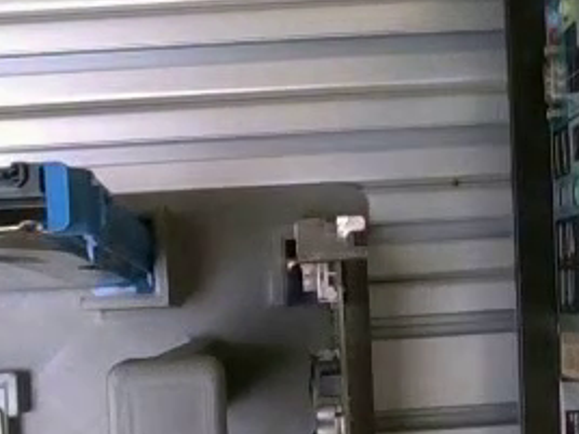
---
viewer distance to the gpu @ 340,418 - 271 millimetres
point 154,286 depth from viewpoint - 318 millimetres
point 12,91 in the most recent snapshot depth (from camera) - 365 millimetres
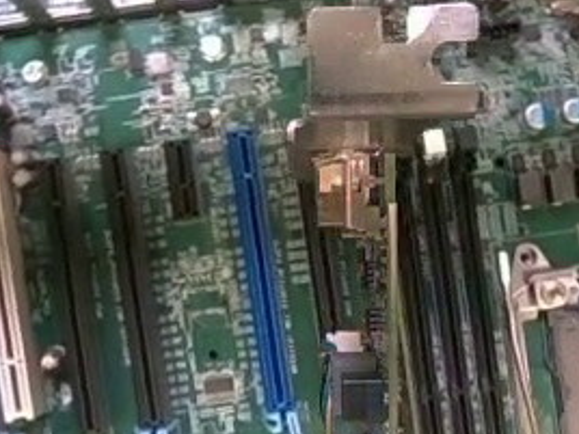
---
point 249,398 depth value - 275 millimetres
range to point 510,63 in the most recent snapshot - 287 millimetres
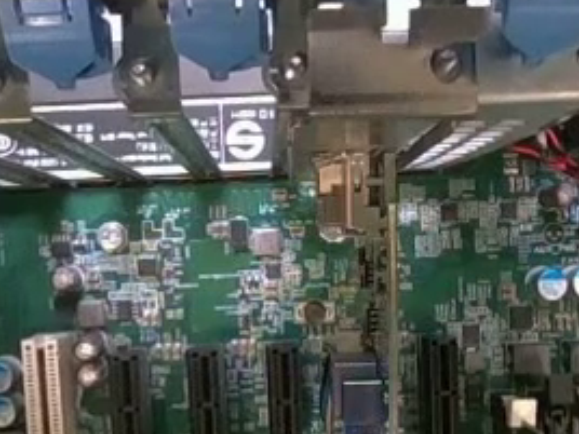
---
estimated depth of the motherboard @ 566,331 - 227 millimetres
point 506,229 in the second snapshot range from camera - 282 millimetres
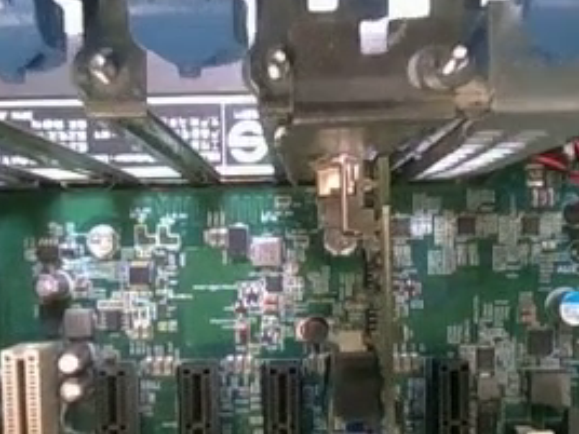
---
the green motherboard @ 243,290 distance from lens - 210 millimetres
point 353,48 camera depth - 101 millimetres
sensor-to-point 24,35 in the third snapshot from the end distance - 286 millimetres
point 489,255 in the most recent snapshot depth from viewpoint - 210 millimetres
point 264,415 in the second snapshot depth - 272 millimetres
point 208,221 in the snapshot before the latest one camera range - 226 millimetres
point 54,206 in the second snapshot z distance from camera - 271 millimetres
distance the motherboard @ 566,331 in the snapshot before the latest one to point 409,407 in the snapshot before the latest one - 47 millimetres
